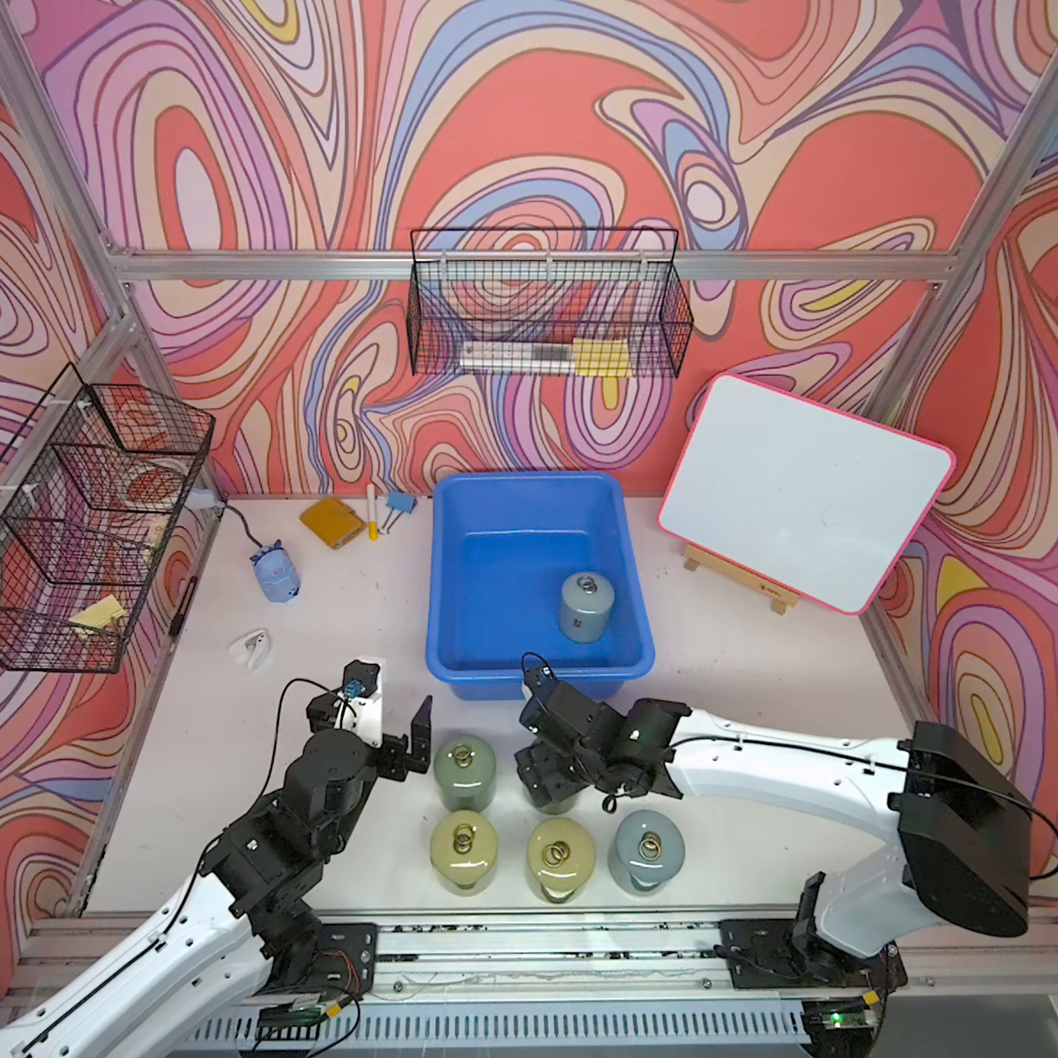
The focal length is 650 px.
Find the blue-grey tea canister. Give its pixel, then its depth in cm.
(647, 848), 74.0 cm
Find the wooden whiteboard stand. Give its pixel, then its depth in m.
(783, 602), 1.026 m
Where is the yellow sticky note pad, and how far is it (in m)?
(331, 518), 1.181 m
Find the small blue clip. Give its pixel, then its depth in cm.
(402, 503), 121.2 cm
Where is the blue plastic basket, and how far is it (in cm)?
(502, 549), 117.6 cm
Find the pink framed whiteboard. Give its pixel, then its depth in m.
(823, 519), 0.974 m
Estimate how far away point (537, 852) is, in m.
0.743
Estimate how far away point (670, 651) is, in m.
1.011
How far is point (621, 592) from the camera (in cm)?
97.5
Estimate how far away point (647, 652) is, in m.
0.873
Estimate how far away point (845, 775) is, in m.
0.475
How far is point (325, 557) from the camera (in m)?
1.147
